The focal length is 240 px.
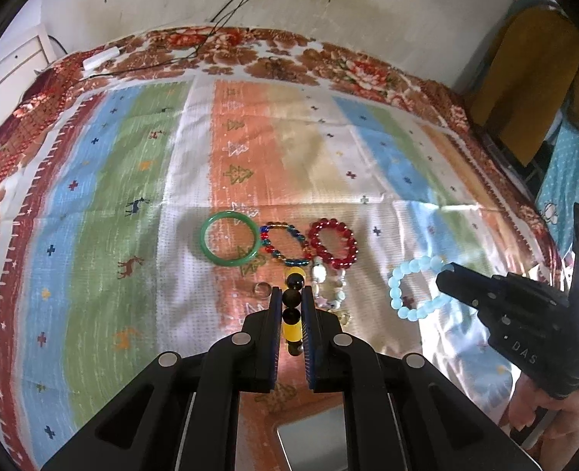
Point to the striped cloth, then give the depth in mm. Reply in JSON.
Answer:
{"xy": [133, 183], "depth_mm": 274}

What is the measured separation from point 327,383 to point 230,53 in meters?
0.837

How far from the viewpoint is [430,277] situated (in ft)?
1.030

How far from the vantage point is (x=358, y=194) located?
1.199 ft

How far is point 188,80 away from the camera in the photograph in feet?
1.498

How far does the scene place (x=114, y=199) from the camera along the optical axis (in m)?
0.254

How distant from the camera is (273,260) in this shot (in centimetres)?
27.5

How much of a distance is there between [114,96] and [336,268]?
0.615 meters

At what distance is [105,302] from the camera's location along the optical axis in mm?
188

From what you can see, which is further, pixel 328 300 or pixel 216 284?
pixel 328 300

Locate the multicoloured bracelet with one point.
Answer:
(286,243)

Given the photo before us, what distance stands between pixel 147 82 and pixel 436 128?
0.999m

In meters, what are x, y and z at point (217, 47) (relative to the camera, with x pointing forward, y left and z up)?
(0.570, 0.237, 0.618)

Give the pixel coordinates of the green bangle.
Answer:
(229,238)

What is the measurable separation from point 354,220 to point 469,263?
271mm

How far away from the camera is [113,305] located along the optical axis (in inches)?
7.45

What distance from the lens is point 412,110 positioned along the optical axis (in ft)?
2.464

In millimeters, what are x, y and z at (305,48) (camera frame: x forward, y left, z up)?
(666, -56, 687)

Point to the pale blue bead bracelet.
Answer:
(417, 287)

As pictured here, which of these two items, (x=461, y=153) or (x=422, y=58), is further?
(x=422, y=58)

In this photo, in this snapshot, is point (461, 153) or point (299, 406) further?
point (461, 153)
